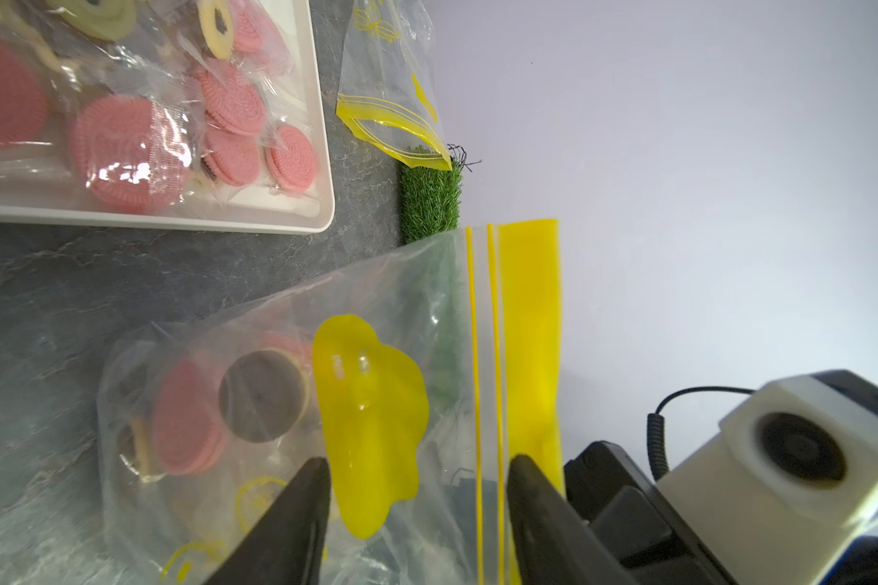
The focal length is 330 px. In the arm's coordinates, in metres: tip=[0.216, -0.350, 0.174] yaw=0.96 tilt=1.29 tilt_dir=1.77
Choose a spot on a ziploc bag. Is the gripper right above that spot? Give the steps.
Ziploc bag: pixel (387, 108)
Where the gripper would land: (111, 448)
Gap right in the picture ≈ 0.149 m
Gap up in the picture ≈ 0.295 m
Picture right, in the arm's axes = (cos(yaw), sin(yaw)) = (cos(0.96), sin(0.96)) = (0.574, 0.819)
Picture up, in the arm's axes = (-sin(yaw), cos(yaw)) = (-0.819, 0.574)
Move = gap right · picture right + gap up · picture up = 0.149 · (0.574, 0.819) + 0.295 · (-0.819, 0.574) = (-0.156, 0.291) m
Target = tip + move = (0.216, -0.350) + (-0.156, 0.291) = (0.060, -0.059) m
Distance to move = √((-0.156)² + 0.291²) = 0.330 m
Lined up (within 0.02 m)? 0.330 ≥ 0.02, so no
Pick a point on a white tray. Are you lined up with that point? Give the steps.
White tray: pixel (257, 210)
Where the gripper would land: (111, 448)
Gap right in the picture ≈ 0.045 m
Gap up in the picture ≈ 0.136 m
Picture right, in the arm's axes = (cos(yaw), sin(yaw)) = (cos(0.96), sin(0.96)) = (0.574, 0.819)
Picture up, in the arm's axes = (-sin(yaw), cos(yaw)) = (-0.819, 0.574)
Move = gap right · picture right + gap up · picture up = 0.045 · (0.574, 0.819) + 0.136 · (-0.819, 0.574) = (-0.086, 0.115) m
Target = tip + move = (0.216, -0.350) + (-0.086, 0.115) = (0.130, -0.235) m
Distance to move = √((-0.086)² + 0.115²) = 0.144 m
Lined up (within 0.02 m)? 0.144 ≥ 0.02, so no
